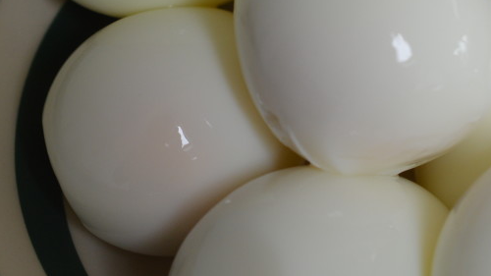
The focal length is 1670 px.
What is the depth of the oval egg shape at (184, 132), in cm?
30.2
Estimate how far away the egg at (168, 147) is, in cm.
30.2
